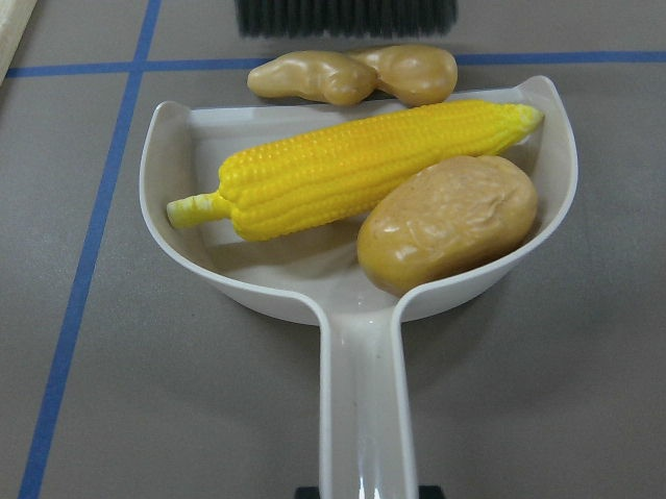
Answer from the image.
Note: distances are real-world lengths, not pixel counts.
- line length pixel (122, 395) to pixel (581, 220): 26.7 centimetres.
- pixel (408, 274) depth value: 21.7 centimetres.
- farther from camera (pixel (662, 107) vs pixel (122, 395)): Pixel (662, 107).
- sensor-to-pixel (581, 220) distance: 27.7 centimetres.
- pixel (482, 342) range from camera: 24.9 centimetres.
